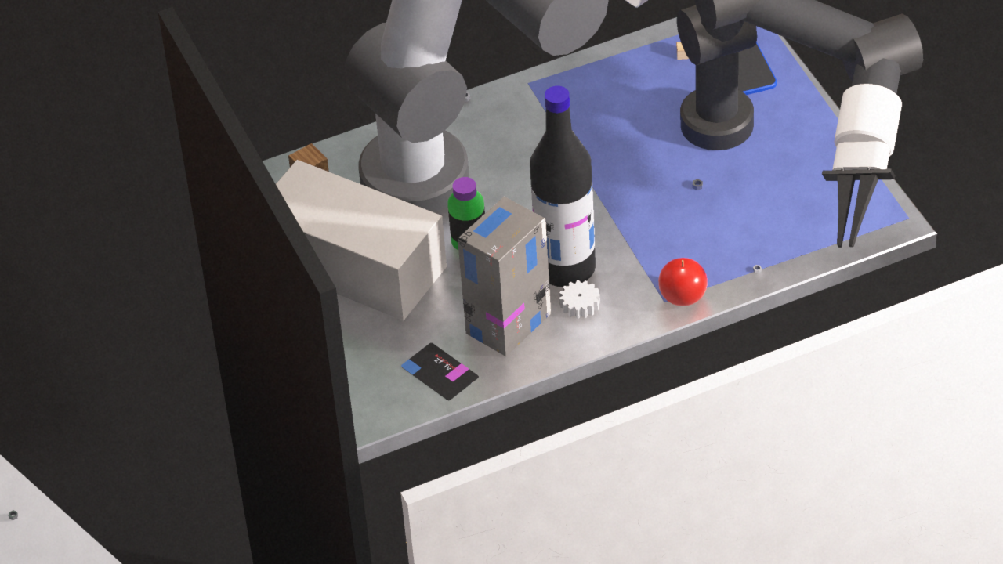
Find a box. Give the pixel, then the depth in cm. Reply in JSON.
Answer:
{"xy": [367, 238], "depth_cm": 400.9}

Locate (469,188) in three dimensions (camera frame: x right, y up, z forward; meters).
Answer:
(-0.040, 0.118, 4.055)

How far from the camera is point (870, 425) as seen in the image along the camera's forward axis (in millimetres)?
3890

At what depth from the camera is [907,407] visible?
3.898 m

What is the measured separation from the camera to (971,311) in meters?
3.820

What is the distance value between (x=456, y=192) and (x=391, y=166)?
0.439 feet

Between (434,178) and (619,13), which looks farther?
(619,13)

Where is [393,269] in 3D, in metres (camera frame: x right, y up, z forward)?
(-0.134, 0.016, 3.974)

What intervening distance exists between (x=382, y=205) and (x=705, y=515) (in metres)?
0.577

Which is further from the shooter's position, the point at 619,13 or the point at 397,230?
the point at 619,13

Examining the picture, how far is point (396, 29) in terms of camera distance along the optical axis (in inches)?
157.80

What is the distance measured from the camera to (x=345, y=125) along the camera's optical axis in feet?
18.143

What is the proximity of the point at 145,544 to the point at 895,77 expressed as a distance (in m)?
1.530

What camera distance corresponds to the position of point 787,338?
5142 millimetres

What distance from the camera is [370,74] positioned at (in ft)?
13.290

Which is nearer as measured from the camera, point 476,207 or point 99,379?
point 476,207

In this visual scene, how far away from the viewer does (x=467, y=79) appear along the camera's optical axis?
5594 millimetres

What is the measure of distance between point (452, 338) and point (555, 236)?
0.181 m
